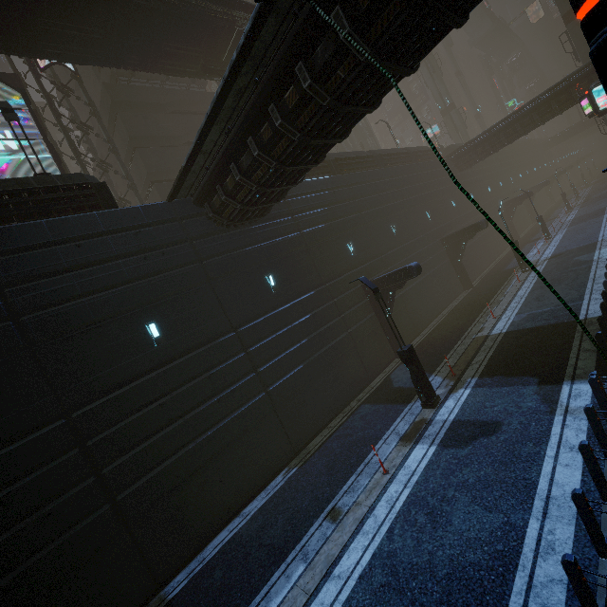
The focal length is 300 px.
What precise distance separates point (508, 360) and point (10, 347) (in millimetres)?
16882

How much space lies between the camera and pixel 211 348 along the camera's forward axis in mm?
11836

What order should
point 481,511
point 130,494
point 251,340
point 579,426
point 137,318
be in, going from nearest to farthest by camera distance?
point 481,511 → point 579,426 → point 130,494 → point 137,318 → point 251,340

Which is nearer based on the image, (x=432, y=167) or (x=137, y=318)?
(x=137, y=318)

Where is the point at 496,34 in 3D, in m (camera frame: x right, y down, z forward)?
(43.05, -59.97, 67.69)

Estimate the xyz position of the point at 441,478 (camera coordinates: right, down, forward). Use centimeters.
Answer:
(372, 472, 818)

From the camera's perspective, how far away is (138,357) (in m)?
10.5

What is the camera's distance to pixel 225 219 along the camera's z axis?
41.9 feet

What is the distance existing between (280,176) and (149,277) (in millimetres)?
6104

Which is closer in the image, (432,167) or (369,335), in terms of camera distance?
(369,335)

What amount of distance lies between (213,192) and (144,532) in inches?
471

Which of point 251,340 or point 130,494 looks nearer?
point 130,494

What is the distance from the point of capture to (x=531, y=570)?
5336 millimetres

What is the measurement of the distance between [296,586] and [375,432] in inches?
226

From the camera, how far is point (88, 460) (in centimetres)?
896

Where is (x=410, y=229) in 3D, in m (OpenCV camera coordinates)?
(8.36, -5.76, 23.77)

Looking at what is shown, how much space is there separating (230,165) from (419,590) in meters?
12.3

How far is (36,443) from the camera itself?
830 centimetres

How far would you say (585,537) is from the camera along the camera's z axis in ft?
17.8

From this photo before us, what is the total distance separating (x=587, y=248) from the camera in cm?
2116

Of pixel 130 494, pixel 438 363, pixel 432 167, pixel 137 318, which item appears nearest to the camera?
pixel 130 494

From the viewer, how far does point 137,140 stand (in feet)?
79.1

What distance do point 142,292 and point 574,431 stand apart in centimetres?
1349
